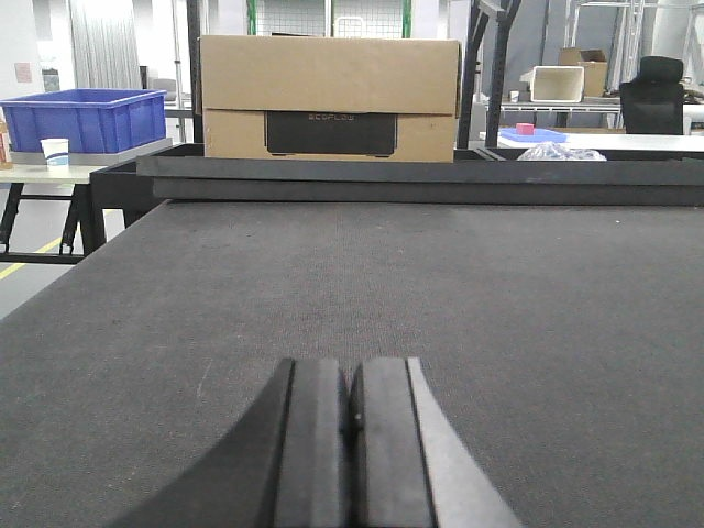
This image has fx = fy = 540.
The range from the camera to the blue bin located at x=83, y=120 is 149 centimeters.
The estimated depth of the belt located at x=352, y=276 from the camera is 64 centimeters.
The direct distance between the belt located at x=352, y=276 and the blue bin located at x=83, y=120 works out to 116 centimeters.
The camera is separated from the paper cup located at x=55, y=150 by 143 centimeters.
As for the cardboard box located at x=331, y=99 and pixel x=558, y=382, the farther away is the cardboard box located at x=331, y=99.
